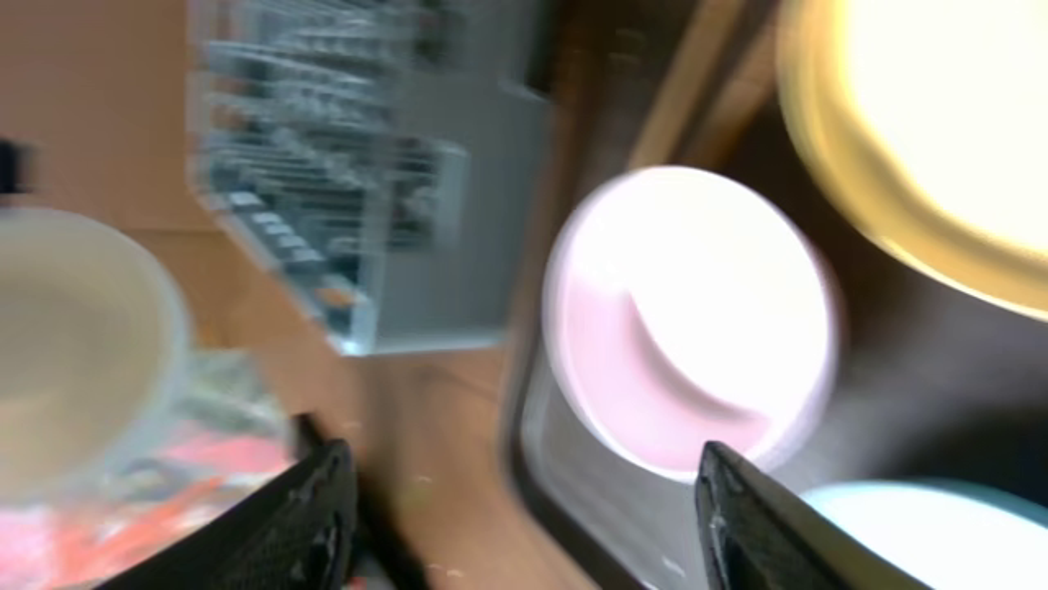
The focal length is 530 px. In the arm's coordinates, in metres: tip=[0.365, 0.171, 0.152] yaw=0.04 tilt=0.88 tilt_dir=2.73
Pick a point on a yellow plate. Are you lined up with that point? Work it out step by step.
Yellow plate: pixel (999, 272)
Spot straight below the gripper: (826, 361)
Offset right in the image ≈ 0.047 m
Offset up in the image ≈ 0.036 m
Image right, in the arm's axes = (cos(yaw), sin(yaw)) = (cos(0.04), sin(0.04)) = (0.999, 0.040)
Image up, in the arm's axes = (-sin(yaw), cos(yaw)) = (-0.040, 0.999)
Move = offset right * image right + offset up * image up = 0.047 * (0.999, 0.040) + 0.036 * (-0.040, 0.999) = (0.046, 0.038) m
Goal = tip + move = (0.365, 0.171) + (0.046, 0.038) = (0.411, 0.209) m
Distance to move = sqrt(0.046^2 + 0.038^2) = 0.060 m
Lined up (within 0.02 m)? 0.060 >= 0.02, so no
